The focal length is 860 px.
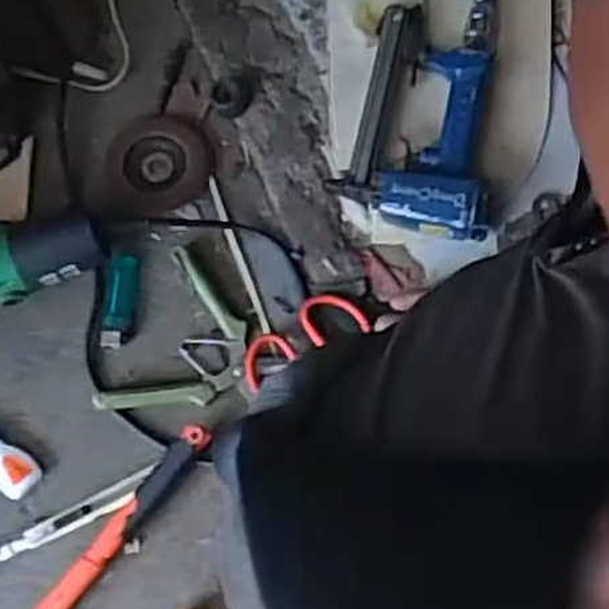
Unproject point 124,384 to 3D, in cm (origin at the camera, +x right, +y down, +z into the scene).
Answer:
(-15.3, 6.8, 76.0)

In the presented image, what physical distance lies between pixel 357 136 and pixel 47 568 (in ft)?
1.454

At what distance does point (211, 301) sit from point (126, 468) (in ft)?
0.512

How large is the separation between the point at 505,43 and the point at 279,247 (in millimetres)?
288

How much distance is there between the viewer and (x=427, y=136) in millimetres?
768

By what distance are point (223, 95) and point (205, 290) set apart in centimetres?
18.4

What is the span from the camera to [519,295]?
43.6cm

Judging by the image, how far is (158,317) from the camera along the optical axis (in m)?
0.767

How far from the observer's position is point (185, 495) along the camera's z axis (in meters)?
0.724

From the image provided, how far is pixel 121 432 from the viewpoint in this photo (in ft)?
2.432

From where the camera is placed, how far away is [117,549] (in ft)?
2.298

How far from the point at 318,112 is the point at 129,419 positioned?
322 mm

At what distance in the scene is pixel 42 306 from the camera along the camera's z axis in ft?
2.516

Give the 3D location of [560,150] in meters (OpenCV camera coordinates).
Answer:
(0.236, -0.142, 0.765)

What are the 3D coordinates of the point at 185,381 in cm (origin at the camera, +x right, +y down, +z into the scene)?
(-9.9, 6.5, 74.6)

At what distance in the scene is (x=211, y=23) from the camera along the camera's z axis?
0.830 meters

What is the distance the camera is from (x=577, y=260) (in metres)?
0.439

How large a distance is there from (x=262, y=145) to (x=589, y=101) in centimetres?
46.8
